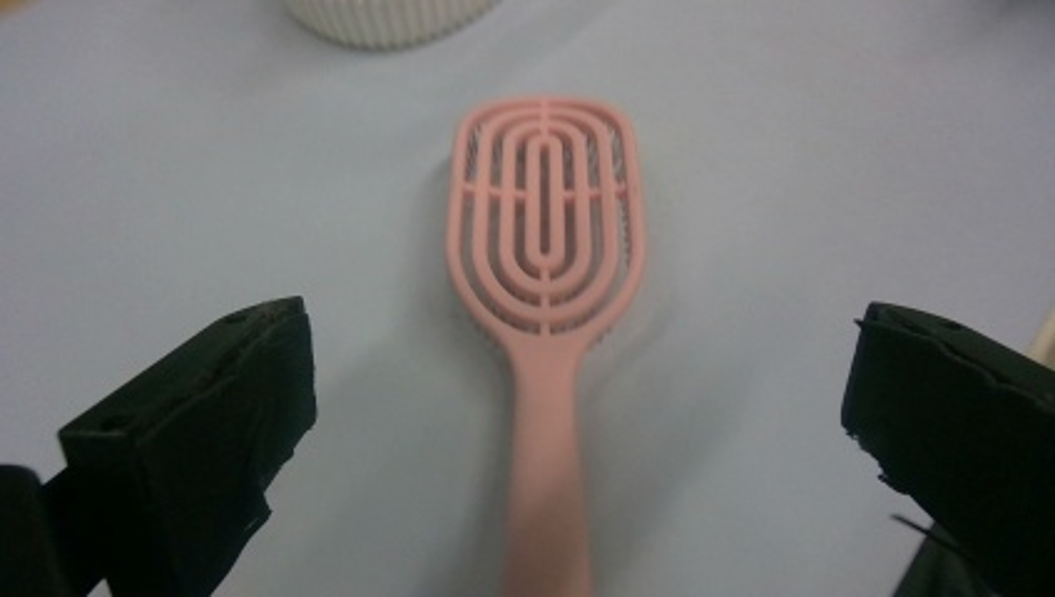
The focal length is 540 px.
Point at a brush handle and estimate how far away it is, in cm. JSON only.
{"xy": [548, 548], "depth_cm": 15.8}
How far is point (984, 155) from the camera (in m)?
0.255
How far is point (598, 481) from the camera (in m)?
0.195
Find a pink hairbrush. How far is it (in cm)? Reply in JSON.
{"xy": [543, 217], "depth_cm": 20.7}
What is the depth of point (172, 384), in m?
0.063
